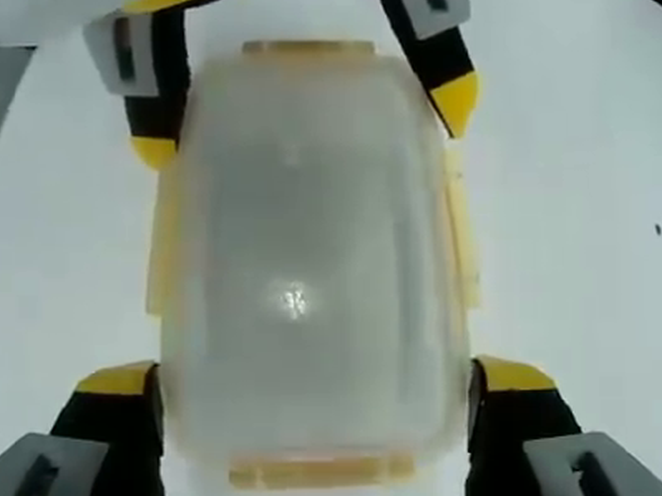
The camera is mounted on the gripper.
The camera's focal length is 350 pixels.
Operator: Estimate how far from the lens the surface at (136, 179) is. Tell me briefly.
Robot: 19.5 cm or so.
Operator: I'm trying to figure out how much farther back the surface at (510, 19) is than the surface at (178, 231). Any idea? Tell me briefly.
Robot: It's 13.1 cm farther away.
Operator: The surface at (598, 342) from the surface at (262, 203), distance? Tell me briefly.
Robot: The distance is about 24.2 cm.
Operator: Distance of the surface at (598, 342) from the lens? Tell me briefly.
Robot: I'd estimate 19.2 cm.
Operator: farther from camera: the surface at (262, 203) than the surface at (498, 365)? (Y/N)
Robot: Y.
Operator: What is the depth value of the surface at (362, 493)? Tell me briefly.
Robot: Its depth is about 16.1 cm.
